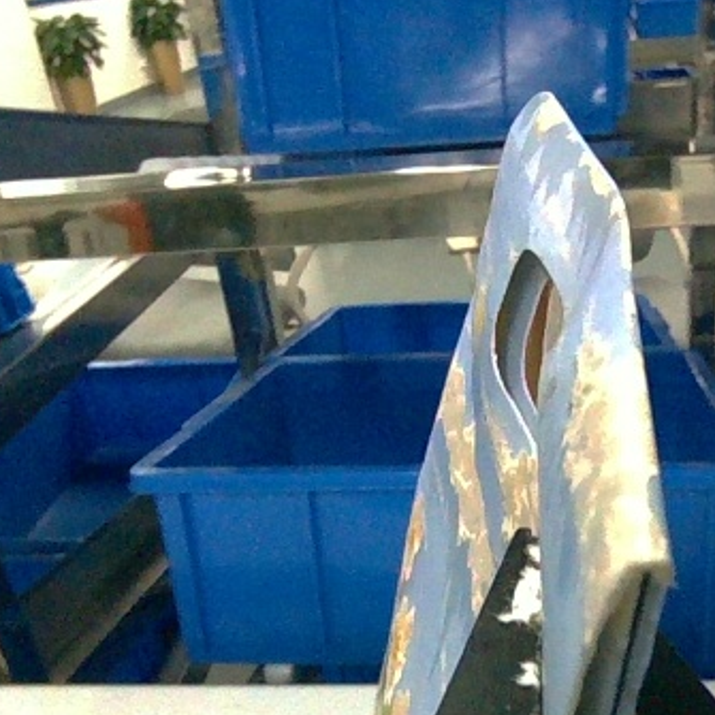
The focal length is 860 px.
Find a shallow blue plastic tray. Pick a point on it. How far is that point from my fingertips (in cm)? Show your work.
Where the fingertips would meet: at (543, 561), depth ≈ 10.0 cm
Shallow blue plastic tray: at (434, 7), depth ≈ 67.7 cm
Forward = object depth - fingertip depth = 67.7 - 10.0 = 57.7 cm
Right of the fingertips ≈ -3.6 cm
Down from the fingertips ≈ -30.8 cm
Distance = √(forward² + right² + down²) = √(57.7² + (-3.6)² + (-30.8)²) = 65.5 cm
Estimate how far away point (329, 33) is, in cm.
69.0
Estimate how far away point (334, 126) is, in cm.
71.9
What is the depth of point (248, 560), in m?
0.646
